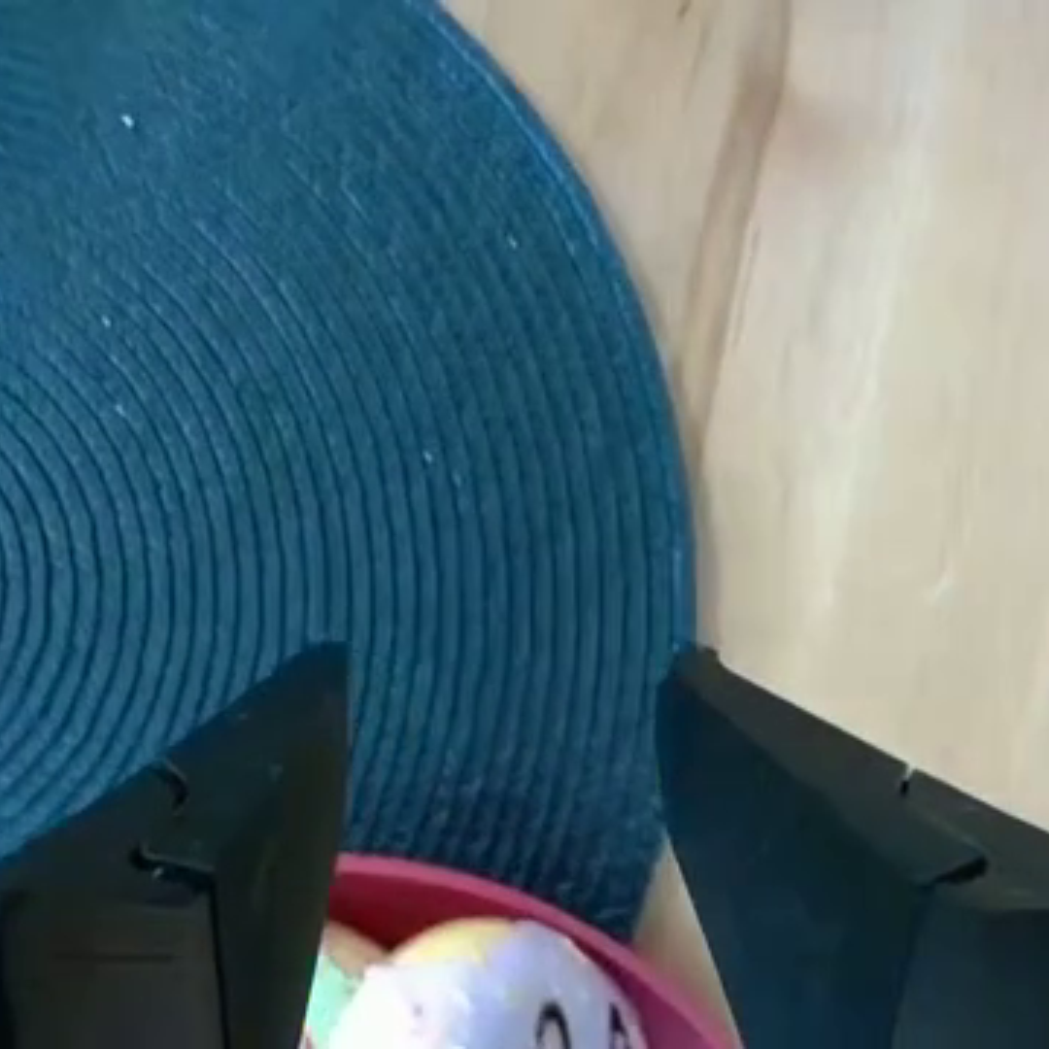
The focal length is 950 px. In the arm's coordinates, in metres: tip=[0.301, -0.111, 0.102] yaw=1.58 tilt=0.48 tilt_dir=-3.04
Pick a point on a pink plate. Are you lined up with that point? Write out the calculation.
Pink plate: at (400, 898)
Where the gripper would land: (498, 678)
Offset right in the picture ≈ -0.019 m
Offset up in the picture ≈ -0.043 m
Picture right, in the arm's axes = (cos(yaw), sin(yaw)) = (cos(1.58), sin(1.58)) = (-0.009, 1.000)
Picture up, in the arm's axes = (-sin(yaw), cos(yaw)) = (-1.000, -0.009)
Move = offset right × picture right + offset up × picture up = -0.019 × (-0.009, 1.000) + (-0.043) × (-1.000, -0.009) = (0.043, -0.019) m
New position = tip + move = (0.301, -0.111) + (0.043, -0.019) = (0.344, -0.130) m
Length of the move = √(0.043² + (-0.019)²) = 0.047 m
Lined up (within 0.02 m)? 0.047 ≥ 0.02, so no
